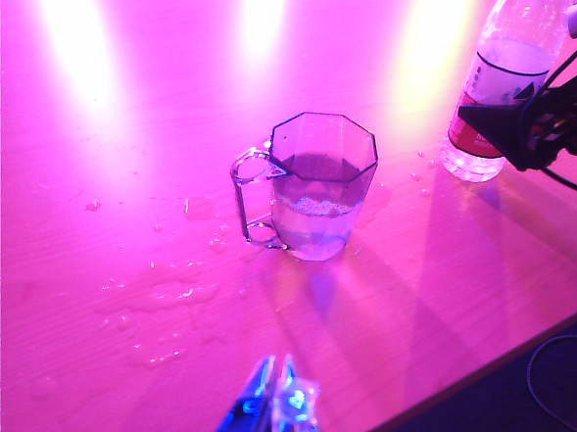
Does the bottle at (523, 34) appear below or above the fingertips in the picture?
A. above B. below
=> A.
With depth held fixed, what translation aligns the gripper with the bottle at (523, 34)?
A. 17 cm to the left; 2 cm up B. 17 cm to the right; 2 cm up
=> B.
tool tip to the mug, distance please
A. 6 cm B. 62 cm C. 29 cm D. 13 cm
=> C.
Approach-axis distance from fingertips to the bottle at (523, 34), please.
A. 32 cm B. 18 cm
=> A.
